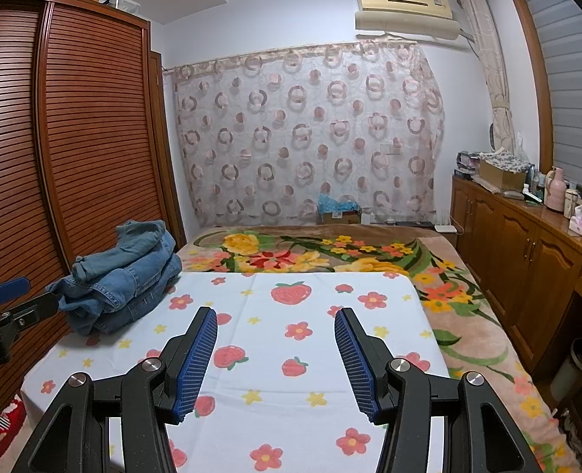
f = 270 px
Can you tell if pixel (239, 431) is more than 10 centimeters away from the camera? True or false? True
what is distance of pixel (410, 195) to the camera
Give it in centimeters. Approximately 202.6 centimeters
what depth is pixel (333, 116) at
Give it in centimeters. Approximately 194.0 centimeters
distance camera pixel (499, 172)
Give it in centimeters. Approximately 130.3 centimeters
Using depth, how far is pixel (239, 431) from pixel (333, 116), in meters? Approximately 2.081 meters
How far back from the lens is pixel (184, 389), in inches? Approximately 2.8 inches
